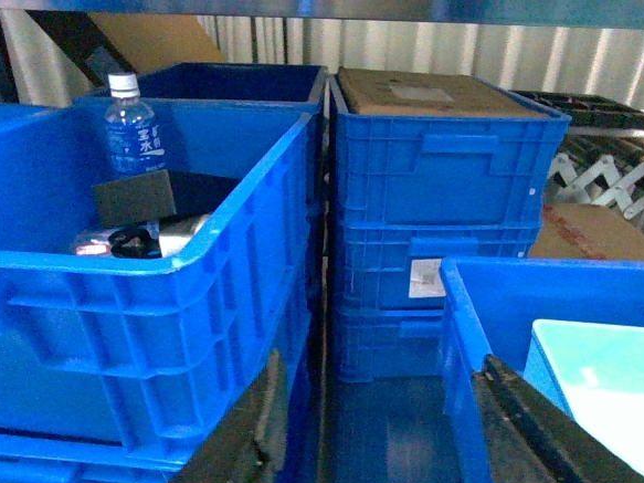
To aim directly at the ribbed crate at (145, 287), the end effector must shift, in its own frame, down.
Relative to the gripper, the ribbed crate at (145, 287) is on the left.
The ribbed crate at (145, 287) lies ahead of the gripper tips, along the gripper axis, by 12.6 cm.
